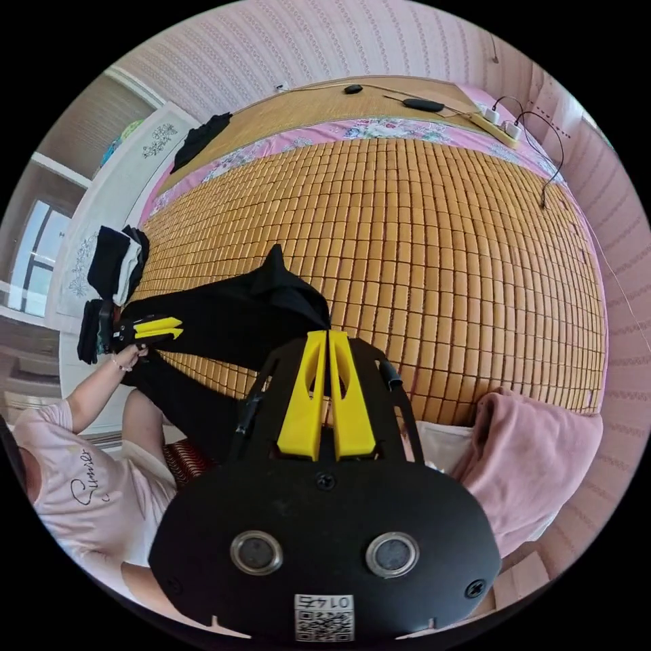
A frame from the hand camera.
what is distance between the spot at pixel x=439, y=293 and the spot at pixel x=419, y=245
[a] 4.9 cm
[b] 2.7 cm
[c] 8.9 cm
c

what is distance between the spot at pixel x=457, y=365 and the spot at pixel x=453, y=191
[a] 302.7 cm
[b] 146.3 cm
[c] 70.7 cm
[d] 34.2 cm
d

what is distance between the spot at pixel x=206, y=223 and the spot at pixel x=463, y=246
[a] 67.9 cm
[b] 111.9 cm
a

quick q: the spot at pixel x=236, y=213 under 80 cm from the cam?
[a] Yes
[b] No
a

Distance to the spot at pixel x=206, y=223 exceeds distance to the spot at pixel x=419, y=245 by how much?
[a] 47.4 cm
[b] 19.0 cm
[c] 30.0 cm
b

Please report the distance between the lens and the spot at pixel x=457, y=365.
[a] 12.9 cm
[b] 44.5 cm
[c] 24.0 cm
c

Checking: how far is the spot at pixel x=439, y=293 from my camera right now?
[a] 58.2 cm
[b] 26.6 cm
b

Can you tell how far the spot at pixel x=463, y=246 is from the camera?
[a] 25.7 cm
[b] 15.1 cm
a

